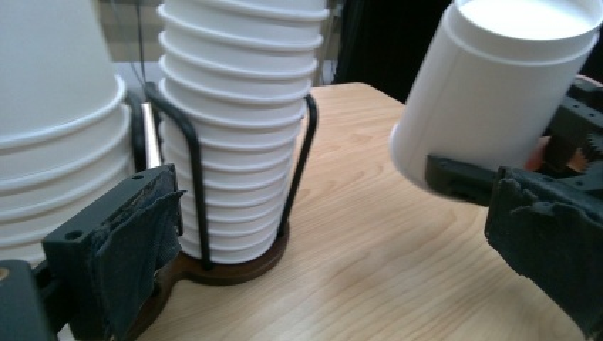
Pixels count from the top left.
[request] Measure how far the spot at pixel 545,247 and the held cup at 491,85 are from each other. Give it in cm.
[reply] 10.9 centimetres
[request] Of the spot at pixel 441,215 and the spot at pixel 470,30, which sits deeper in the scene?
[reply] the spot at pixel 441,215
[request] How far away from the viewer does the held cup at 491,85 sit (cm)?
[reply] 15.3 centimetres
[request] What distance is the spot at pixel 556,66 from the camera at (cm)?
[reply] 14.2 centimetres
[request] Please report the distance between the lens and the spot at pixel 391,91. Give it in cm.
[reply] 145.9 centimetres
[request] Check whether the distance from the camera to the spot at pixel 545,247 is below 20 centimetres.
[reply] yes
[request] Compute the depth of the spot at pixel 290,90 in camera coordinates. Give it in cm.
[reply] 16.4 centimetres
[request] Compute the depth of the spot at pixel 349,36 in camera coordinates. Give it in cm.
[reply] 151.6 centimetres
